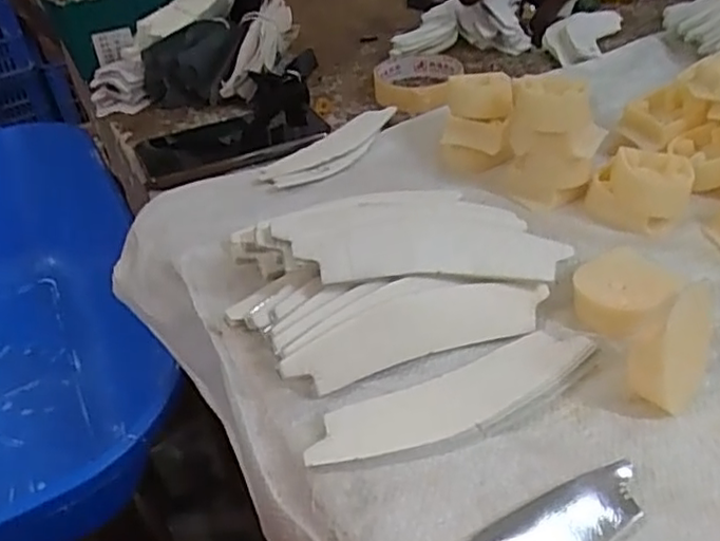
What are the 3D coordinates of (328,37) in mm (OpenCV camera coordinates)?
(-36, -268, 778)

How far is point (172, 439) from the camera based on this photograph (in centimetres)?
122.1

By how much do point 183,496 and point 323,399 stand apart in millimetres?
868

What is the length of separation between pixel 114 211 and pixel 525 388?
2.042ft

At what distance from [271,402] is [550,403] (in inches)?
5.77

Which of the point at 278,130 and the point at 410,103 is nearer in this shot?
the point at 410,103

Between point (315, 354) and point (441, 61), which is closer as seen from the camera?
point (315, 354)

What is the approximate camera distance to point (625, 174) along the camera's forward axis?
47.3 cm

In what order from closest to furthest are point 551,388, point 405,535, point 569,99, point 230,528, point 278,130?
point 405,535 < point 551,388 < point 569,99 < point 278,130 < point 230,528

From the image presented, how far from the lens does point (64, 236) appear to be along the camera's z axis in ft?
2.851

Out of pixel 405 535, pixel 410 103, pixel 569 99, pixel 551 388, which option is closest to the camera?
pixel 405 535

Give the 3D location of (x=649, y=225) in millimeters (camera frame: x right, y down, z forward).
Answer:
(196, -31, 470)

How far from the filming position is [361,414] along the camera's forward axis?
35.1 centimetres

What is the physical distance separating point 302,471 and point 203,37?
0.485m

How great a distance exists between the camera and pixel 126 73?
674 mm

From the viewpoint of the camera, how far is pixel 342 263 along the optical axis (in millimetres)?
386

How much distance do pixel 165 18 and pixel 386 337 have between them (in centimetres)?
45.7

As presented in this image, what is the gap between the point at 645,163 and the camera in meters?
0.474

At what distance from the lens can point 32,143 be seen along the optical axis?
82.9 cm

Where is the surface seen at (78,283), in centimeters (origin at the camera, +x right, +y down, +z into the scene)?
(-36.5, 1.7, 87.7)

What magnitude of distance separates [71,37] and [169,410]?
0.701 m

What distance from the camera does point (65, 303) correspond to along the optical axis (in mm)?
883

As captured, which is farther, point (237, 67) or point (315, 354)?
point (237, 67)
